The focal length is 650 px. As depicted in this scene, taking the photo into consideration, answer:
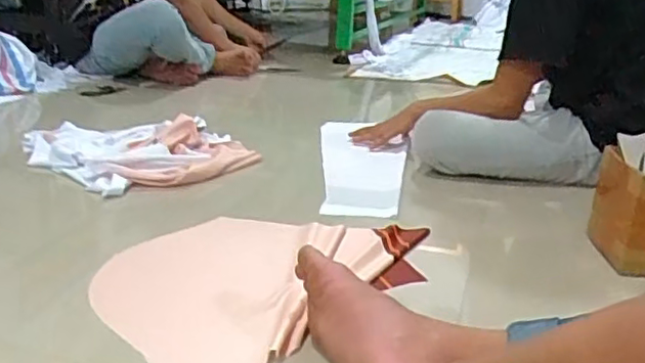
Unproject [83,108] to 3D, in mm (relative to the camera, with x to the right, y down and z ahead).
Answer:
(-965, -293, 2619)

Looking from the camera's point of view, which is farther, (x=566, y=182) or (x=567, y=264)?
(x=566, y=182)

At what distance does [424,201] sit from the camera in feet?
4.121

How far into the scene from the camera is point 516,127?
137.0 cm

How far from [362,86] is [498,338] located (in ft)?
7.262

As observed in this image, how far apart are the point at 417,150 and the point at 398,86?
4.713 feet

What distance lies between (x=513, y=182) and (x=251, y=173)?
576 mm

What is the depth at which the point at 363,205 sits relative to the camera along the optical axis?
3.992 ft

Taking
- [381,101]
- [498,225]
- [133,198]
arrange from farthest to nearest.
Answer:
[381,101]
[133,198]
[498,225]

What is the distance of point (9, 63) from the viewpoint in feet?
8.557

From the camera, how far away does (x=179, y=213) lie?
1.440 metres

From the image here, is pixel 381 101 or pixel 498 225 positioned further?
pixel 381 101

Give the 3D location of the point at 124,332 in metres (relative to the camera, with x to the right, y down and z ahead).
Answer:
(-0.239, 0.183, 0.783)

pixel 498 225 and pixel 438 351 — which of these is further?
pixel 498 225

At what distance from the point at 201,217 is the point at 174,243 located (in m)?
0.427

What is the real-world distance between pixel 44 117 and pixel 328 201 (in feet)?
6.023

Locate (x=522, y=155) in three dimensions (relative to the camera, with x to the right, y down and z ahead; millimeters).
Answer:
(422, -54, 1370)

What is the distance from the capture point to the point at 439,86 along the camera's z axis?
2.787m

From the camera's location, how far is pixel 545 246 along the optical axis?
3.656 feet

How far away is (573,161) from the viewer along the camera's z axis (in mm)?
1358

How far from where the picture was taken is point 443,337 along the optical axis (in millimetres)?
637

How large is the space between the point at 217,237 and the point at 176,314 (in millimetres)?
249

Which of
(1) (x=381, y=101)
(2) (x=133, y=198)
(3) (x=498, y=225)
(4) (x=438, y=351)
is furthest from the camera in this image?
(1) (x=381, y=101)
